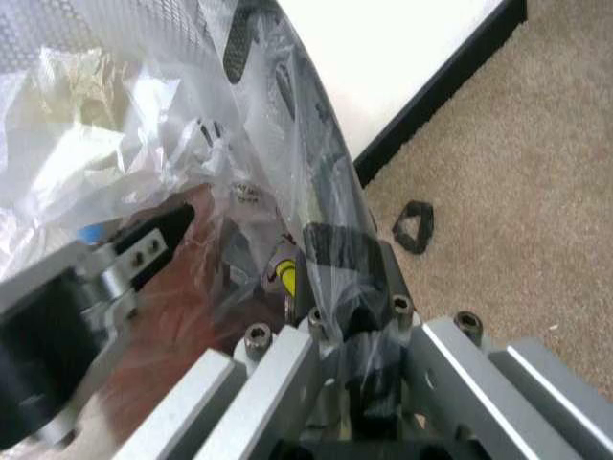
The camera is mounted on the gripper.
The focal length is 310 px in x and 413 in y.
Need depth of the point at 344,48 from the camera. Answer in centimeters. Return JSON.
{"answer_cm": 41.4}
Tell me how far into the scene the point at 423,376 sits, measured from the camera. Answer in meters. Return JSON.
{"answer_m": 0.084}
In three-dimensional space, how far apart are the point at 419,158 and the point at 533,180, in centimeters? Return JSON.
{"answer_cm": 15.9}
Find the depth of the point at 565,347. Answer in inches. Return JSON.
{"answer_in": 13.1}
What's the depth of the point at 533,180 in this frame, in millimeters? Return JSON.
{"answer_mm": 407}
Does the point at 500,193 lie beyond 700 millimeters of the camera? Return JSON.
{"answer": false}
